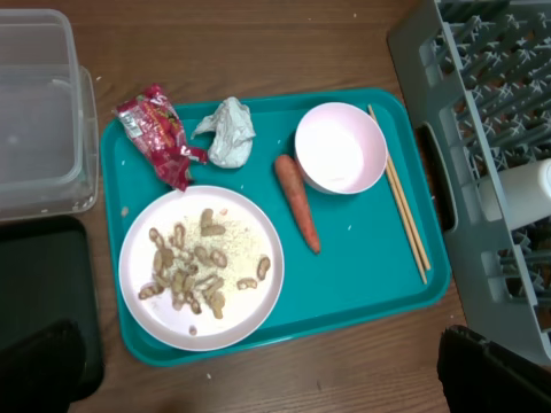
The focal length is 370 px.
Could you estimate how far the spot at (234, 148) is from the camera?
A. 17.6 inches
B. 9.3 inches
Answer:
A. 17.6 inches
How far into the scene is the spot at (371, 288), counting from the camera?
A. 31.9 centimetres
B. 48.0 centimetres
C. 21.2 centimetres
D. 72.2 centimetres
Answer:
B. 48.0 centimetres
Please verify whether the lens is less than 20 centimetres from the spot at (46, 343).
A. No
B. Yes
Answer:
B. Yes
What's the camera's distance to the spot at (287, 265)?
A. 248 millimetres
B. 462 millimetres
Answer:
B. 462 millimetres
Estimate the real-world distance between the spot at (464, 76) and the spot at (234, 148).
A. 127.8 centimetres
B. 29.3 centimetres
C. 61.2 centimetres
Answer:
B. 29.3 centimetres
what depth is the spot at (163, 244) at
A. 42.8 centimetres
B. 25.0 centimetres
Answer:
A. 42.8 centimetres
